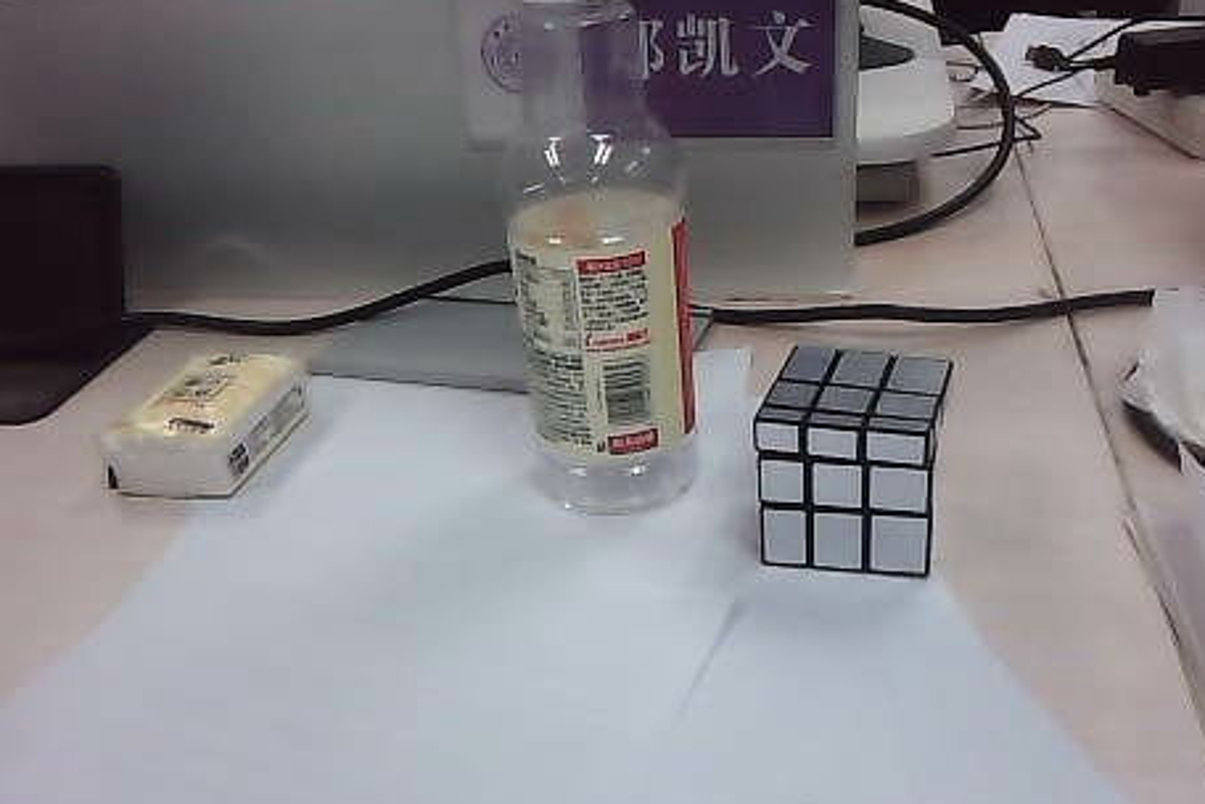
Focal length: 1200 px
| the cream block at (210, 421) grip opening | 2.8 inches. |
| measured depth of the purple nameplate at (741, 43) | 21.8 inches. |
